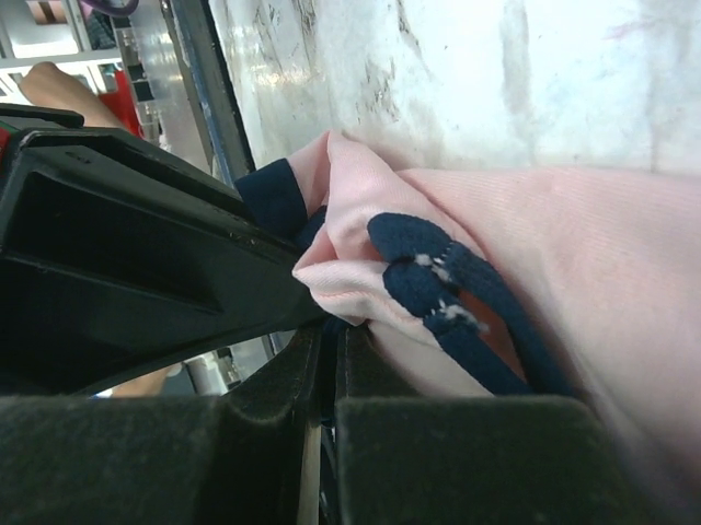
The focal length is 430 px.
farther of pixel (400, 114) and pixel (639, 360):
Pixel (400, 114).
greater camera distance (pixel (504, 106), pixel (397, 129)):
Pixel (397, 129).
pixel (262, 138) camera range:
7.9 inches.
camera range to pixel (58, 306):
4.2 inches.
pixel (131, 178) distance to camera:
3.9 inches.
